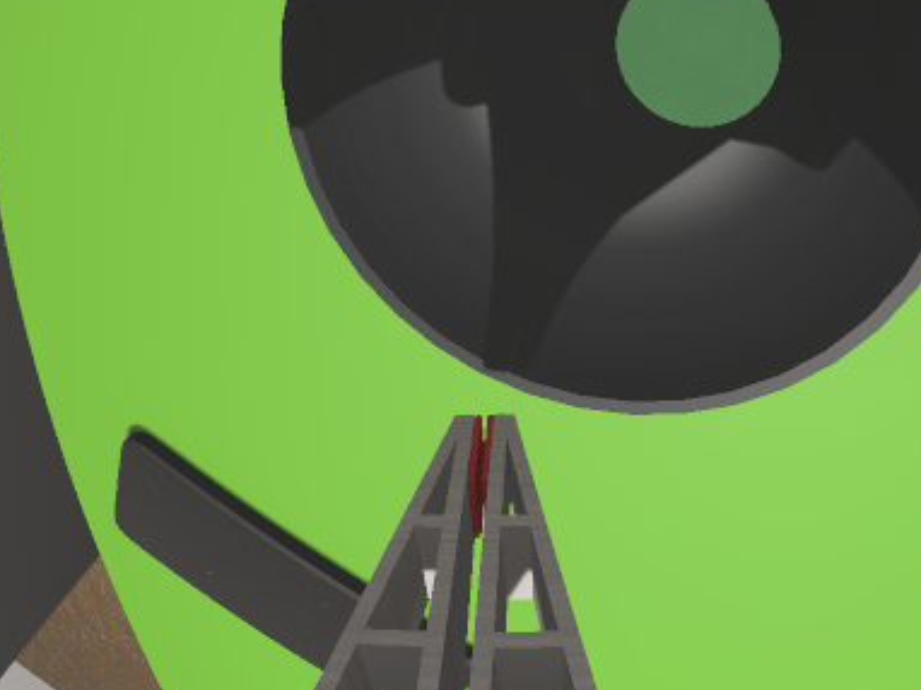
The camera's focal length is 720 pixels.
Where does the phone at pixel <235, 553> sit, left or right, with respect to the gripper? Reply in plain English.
Relative to the gripper, the phone at pixel <235, 553> is on the left.

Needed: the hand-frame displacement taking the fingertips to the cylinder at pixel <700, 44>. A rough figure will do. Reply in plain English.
The end effector reaches the cylinder at pixel <700, 44> with its fingertips after moving 3 centimetres right, 6 centimetres up and 0 centimetres forward.

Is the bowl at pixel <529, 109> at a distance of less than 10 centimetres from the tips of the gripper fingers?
Yes

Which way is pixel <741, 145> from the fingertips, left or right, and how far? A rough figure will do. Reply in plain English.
The sideways correction needed to align the end effector with pixel <741, 145> is 5 centimetres right.

